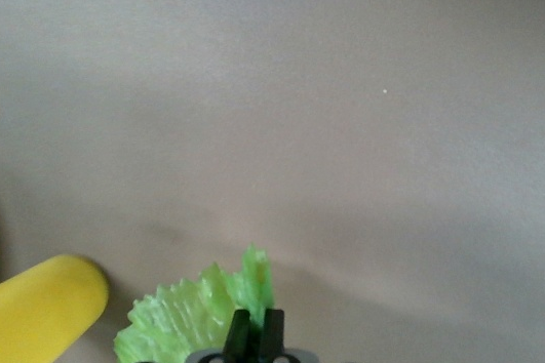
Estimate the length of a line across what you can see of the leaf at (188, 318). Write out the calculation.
Real span ≈ 8.0 cm
Edge pixels: (117, 356), (270, 276)
Span in the image = √((270 - 117)² + (356 - 276)²) = 173 px
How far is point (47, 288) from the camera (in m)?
0.21
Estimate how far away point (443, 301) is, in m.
0.23
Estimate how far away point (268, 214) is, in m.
0.23
